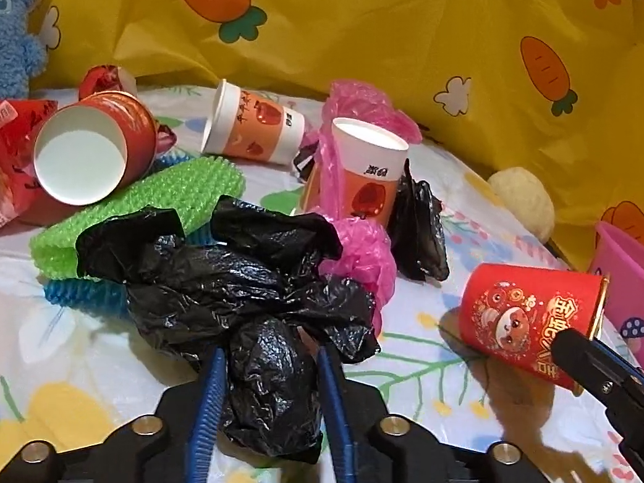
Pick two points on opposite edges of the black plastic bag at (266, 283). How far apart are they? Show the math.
Actual span ≈ 7.4 cm
Edge pixels: (185, 359), (331, 225)
Apparent span = sqrt((331 - 185)^2 + (359 - 225)^2) = 198 px
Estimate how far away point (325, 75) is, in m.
0.448
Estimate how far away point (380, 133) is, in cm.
23.5
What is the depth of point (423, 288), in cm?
24.5
